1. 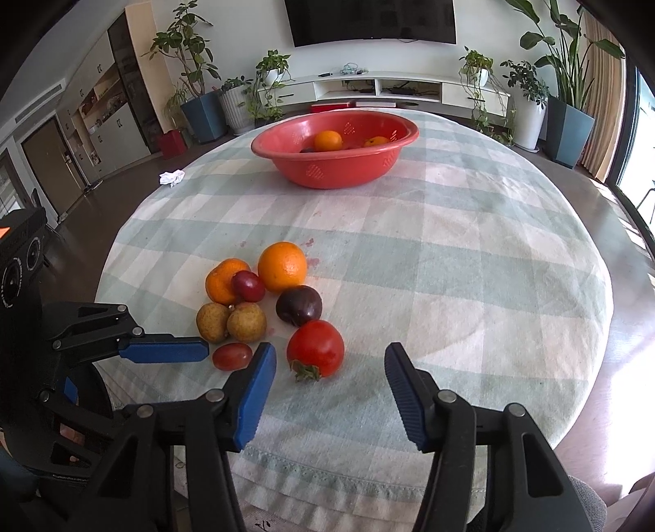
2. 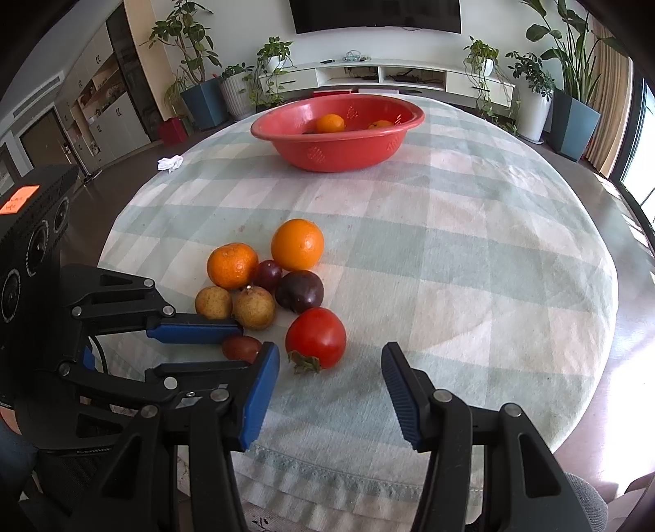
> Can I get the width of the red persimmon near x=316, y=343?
1.3 inches
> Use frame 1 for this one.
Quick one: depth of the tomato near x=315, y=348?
5.0 inches
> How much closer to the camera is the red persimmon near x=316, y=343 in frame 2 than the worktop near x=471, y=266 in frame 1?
2.2 inches
